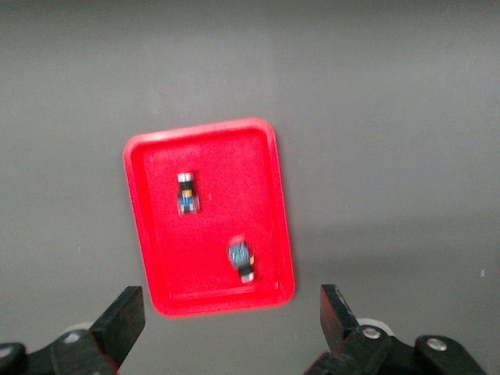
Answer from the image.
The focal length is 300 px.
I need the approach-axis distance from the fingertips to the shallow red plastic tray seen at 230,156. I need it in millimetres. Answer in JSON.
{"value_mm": 387}
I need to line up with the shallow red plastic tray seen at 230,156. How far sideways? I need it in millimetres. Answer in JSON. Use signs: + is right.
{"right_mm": -30}
